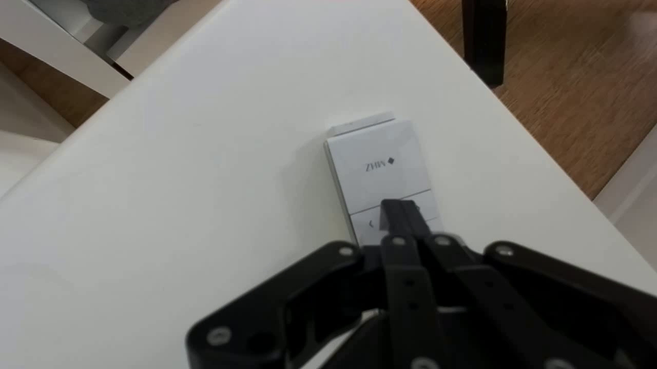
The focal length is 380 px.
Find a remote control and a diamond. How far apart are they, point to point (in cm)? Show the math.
Remote control: at (382, 181), depth: about 17.5 cm
Diamond: at (390, 161), depth: about 17.6 cm
Difference in the image plane: about 1.0 cm
Depth difference = 17.6 - 17.5 = 0.1 cm
Straight-line distance = sqrt(difference in the image plane^2 + depth difference^2) = sqrt(1.0^2 + 0.1^2) = 1.0 cm
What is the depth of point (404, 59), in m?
0.19
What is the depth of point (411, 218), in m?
0.15
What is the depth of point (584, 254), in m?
0.21
